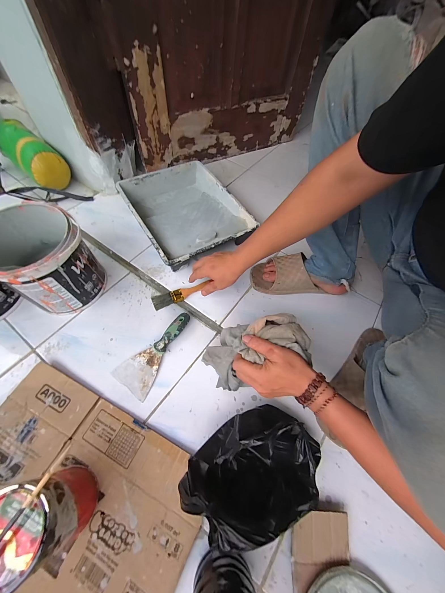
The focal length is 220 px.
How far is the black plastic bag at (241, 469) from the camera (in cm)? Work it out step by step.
Opposite edges: (187, 513), (301, 423)
Physical size across the line of sight ≈ 23.0 cm
Size in pixels = √((301 - 187)² + (513 - 423)²) = 145 px
Depth = focal length · physical size / size in pixels = 220 · 23.0 / 145 = 34.9 cm
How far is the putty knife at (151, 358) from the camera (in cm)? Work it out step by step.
Opposite edges: (189, 316), (124, 386)
Physical size across the line of sight ≈ 21.5 cm
Size in pixels = √((189 - 124)² + (386 - 316)²) = 96 px
Depth = focal length · physical size / size in pixels = 220 · 21.5 / 96 = 49.3 cm
